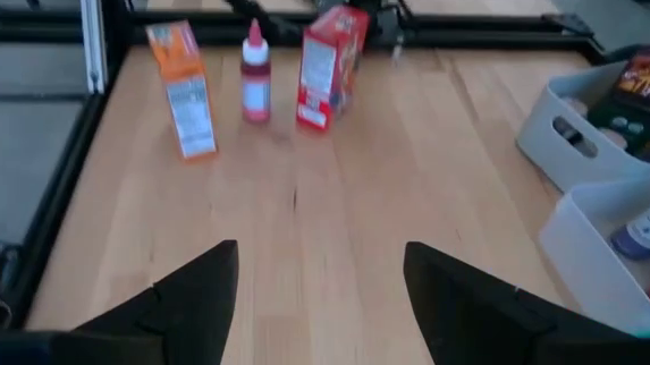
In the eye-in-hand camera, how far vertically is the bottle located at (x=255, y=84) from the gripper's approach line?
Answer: 26mm up
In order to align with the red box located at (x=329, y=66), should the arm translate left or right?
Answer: right
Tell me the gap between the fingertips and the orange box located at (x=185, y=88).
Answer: approx. 284mm
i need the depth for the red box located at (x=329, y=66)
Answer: approx. 377mm
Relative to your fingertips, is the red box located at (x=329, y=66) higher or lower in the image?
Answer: higher
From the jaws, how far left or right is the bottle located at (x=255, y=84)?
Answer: 51mm left
